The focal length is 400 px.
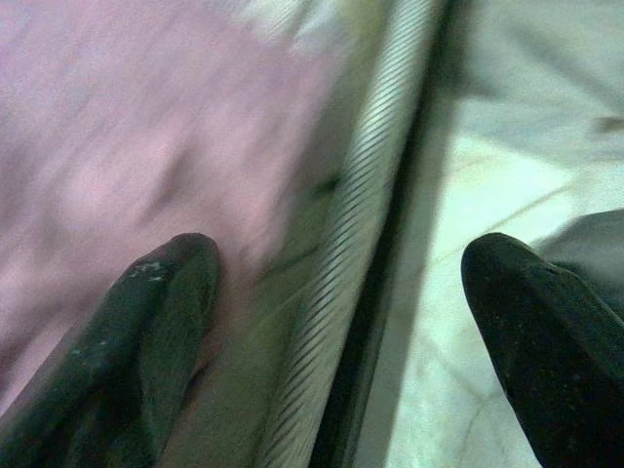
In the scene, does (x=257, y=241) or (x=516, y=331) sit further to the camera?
(x=257, y=241)

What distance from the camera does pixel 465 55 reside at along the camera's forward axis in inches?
34.24

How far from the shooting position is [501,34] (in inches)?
33.99

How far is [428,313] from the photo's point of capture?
591 millimetres

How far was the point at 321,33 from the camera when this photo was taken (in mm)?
188

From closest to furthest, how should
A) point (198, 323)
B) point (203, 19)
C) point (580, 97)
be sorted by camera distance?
point (198, 323)
point (203, 19)
point (580, 97)

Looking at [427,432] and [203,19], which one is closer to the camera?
[203,19]

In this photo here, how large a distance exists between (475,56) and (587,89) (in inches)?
9.53

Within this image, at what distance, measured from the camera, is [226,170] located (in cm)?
13.0

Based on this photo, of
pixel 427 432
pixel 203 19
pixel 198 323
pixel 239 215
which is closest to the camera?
pixel 198 323

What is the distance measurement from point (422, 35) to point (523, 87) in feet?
2.349

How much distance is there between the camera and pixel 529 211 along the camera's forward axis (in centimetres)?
66.1

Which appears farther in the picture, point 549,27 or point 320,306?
point 549,27

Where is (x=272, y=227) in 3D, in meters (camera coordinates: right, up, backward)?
(-0.015, 0.002, -0.139)

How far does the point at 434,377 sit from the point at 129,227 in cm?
53.3

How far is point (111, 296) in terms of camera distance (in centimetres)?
6.6

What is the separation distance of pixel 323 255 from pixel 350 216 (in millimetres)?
33

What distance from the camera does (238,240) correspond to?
12.2 cm

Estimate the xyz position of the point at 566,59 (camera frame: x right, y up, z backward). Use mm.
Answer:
(537, 372, -845)

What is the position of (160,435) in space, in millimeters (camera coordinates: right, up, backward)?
(-27, -35, -69)

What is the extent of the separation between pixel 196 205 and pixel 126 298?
5.9 centimetres

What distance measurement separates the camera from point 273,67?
16.6 cm

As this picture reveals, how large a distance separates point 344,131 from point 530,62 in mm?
861
